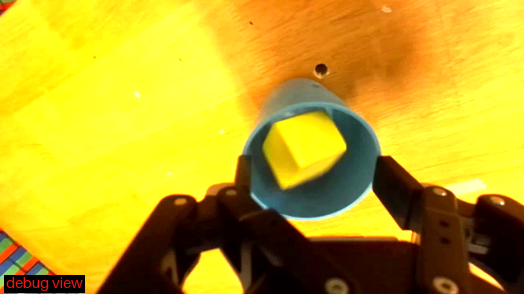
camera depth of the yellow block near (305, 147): 16.4 cm
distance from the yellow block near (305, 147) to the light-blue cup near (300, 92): 3.8 cm
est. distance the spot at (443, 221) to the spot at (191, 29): 20.6 cm
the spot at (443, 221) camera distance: 9.6 cm
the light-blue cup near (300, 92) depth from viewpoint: 18.1 cm
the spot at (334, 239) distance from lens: 30.0 cm
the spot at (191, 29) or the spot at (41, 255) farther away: the spot at (41, 255)
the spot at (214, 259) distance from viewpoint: 37.5 cm
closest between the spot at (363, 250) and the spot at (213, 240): the spot at (363, 250)
